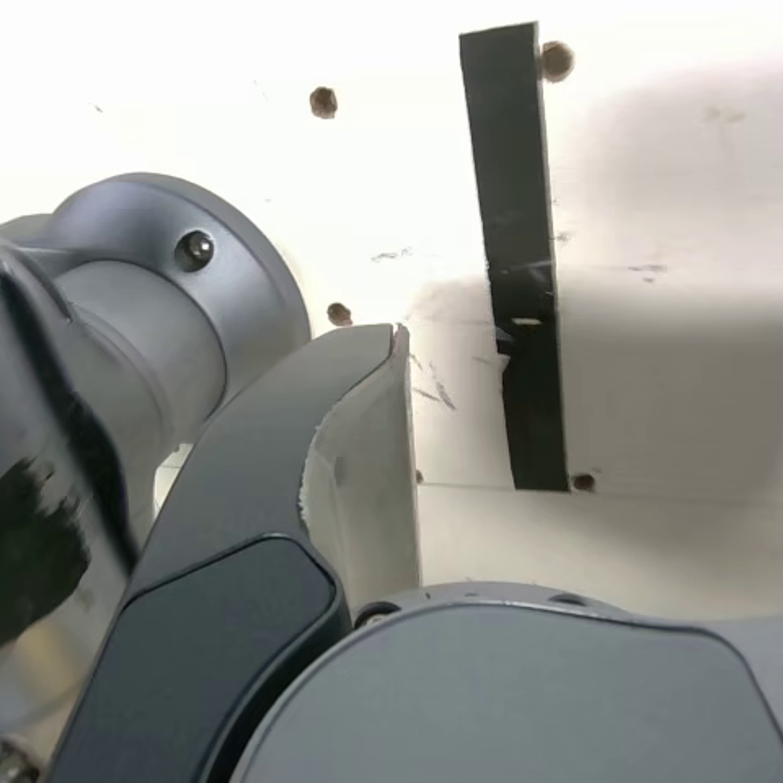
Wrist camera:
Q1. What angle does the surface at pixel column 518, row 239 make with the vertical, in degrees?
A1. around 90 deg

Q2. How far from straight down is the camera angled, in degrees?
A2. around 37 deg

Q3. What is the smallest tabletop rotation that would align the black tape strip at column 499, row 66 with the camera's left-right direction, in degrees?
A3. around 79 deg

